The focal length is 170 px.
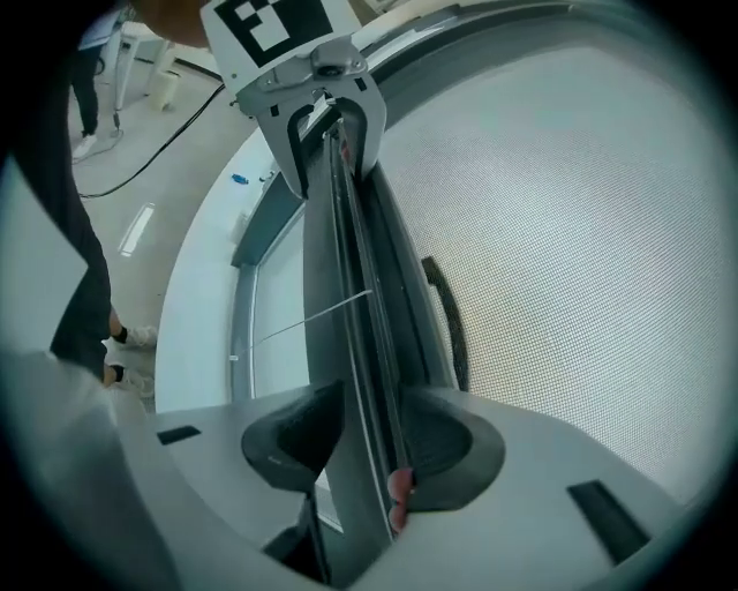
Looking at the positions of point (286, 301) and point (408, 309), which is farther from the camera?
point (286, 301)

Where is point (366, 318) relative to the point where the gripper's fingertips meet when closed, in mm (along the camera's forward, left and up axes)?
(18, -3, 37)

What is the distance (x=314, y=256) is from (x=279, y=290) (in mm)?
423

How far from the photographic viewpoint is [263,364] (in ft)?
1.69

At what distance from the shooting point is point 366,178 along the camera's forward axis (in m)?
0.16

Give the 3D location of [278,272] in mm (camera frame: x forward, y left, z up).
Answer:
(548, 318, 78)

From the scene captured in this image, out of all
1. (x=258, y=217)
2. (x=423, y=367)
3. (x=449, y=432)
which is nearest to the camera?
(x=449, y=432)

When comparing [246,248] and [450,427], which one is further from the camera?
[246,248]

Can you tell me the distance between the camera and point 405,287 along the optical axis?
122 millimetres

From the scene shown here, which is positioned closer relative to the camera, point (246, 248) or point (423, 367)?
point (423, 367)

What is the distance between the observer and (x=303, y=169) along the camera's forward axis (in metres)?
0.14

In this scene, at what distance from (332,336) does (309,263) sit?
0.09 m

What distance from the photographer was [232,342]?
1.708 ft

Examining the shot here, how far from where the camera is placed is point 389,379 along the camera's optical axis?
0.11 m

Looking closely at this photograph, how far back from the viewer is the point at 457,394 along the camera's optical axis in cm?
7.6

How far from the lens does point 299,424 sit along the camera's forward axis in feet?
0.20

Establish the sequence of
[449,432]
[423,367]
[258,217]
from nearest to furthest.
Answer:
1. [449,432]
2. [423,367]
3. [258,217]

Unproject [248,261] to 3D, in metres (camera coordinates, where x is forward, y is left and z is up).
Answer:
(0.616, 0.503, 0.140)

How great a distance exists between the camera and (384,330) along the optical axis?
0.394ft

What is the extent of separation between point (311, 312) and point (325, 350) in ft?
0.13

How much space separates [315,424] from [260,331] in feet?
2.02

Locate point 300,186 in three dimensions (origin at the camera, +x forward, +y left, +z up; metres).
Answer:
(0.151, 0.072, 0.110)

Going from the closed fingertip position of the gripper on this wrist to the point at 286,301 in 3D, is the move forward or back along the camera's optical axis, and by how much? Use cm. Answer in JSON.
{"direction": "forward", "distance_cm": 37.9}

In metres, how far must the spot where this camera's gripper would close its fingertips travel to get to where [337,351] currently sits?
0.03

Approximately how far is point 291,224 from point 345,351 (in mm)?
566

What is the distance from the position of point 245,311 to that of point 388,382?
689 millimetres

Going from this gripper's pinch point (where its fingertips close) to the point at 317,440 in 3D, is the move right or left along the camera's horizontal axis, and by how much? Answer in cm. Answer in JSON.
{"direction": "left", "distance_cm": 2.2}
